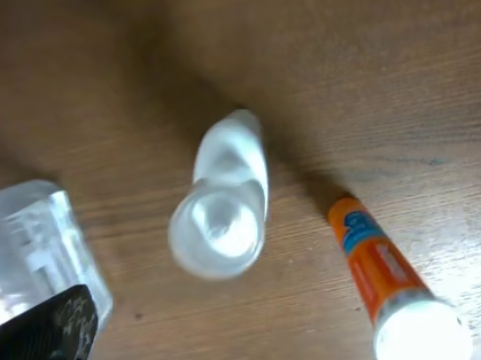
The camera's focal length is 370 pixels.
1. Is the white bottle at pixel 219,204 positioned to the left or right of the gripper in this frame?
Should be left.
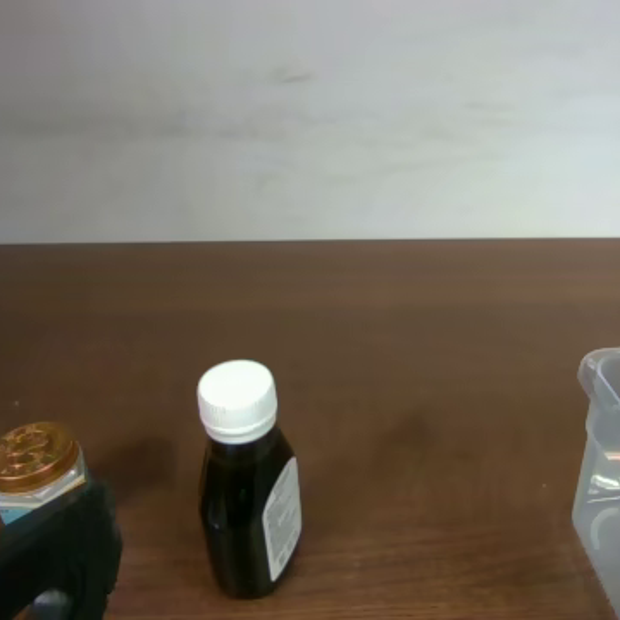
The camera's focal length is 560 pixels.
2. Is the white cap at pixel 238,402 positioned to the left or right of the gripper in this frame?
Should be left.
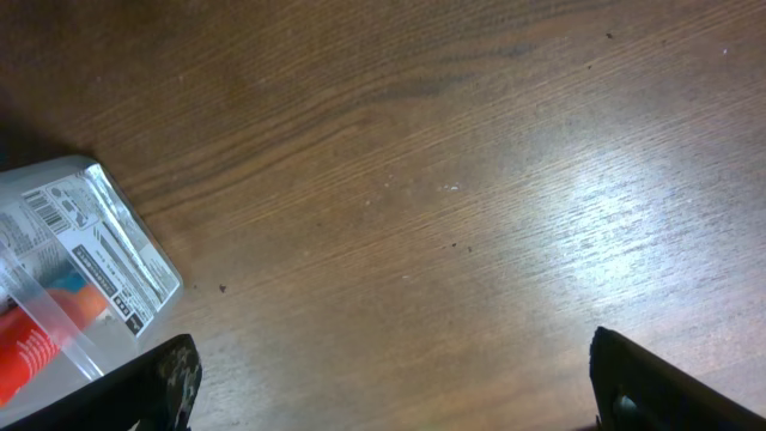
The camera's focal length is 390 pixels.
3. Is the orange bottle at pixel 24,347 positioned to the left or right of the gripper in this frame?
Should be left.
